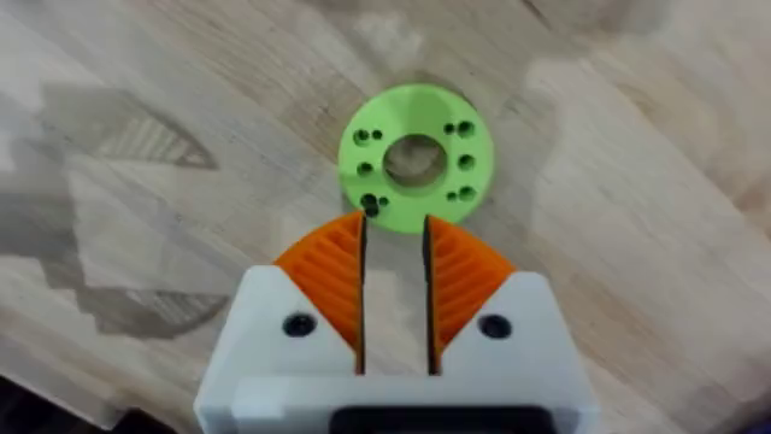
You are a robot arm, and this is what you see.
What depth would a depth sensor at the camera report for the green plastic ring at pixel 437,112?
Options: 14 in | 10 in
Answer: 10 in
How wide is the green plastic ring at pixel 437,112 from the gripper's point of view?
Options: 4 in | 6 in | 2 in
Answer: 4 in
